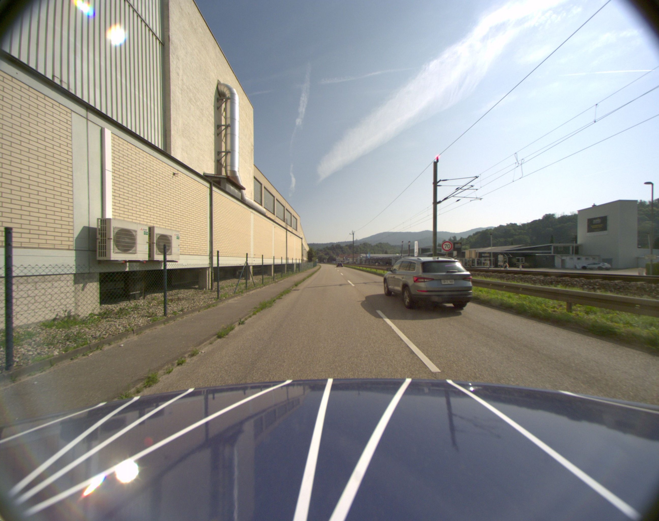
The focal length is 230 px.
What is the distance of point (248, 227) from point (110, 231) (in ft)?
31.1

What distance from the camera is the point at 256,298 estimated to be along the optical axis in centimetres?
1055

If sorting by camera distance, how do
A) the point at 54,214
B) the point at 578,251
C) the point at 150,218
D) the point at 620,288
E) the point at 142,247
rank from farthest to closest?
1. the point at 578,251
2. the point at 620,288
3. the point at 150,218
4. the point at 142,247
5. the point at 54,214

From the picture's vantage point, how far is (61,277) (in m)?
4.80

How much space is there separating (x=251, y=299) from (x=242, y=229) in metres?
5.30

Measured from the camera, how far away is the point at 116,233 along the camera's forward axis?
18.0ft

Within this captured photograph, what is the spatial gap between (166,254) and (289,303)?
462 centimetres

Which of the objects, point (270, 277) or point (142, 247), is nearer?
point (142, 247)

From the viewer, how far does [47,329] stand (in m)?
4.58

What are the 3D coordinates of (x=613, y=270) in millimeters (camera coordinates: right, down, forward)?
(55450, 1503, 45361)

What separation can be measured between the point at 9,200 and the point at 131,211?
2421mm

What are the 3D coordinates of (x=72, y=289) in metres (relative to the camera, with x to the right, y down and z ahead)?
(-5.62, 0.57, 5.04)

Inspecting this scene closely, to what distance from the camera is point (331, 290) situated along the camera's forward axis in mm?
13020

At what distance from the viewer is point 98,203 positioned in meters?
5.55

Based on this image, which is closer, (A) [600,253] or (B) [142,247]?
(B) [142,247]

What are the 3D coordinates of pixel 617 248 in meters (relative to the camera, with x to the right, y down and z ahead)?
(61.55, -3.13, 49.69)

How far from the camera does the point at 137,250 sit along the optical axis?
6024mm

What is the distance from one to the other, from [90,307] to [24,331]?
116 centimetres

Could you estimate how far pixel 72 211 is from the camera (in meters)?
4.99

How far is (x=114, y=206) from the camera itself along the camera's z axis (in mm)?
5924

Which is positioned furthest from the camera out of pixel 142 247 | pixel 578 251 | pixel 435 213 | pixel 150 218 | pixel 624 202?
pixel 578 251

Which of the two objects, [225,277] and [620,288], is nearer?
[620,288]

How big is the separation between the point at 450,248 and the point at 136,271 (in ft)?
46.5
